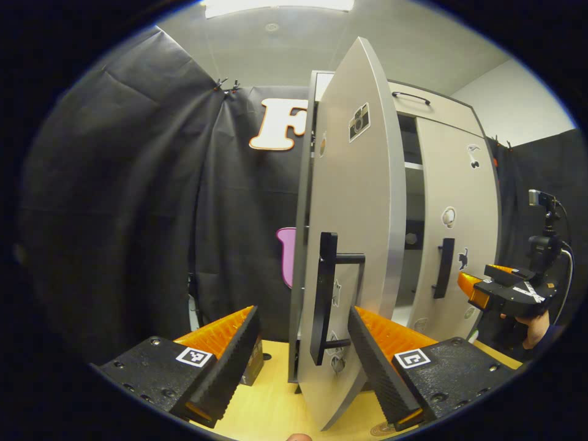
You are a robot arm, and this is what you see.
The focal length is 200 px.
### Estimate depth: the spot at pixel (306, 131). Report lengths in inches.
14.9 in or so.

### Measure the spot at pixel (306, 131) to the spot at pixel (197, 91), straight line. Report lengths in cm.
The distance is about 53.3 cm.

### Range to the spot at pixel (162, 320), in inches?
18.0 in.

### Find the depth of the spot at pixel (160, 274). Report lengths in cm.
Around 47.5 cm.

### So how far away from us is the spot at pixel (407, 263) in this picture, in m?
Maybe 0.578 m.

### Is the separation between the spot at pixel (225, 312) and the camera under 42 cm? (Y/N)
N

